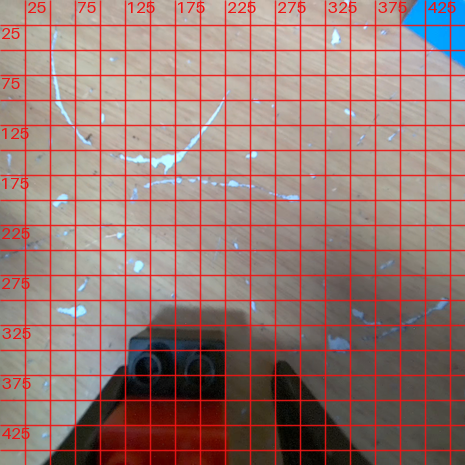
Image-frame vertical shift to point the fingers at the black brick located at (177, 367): up
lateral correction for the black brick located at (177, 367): 0.6 cm to the left
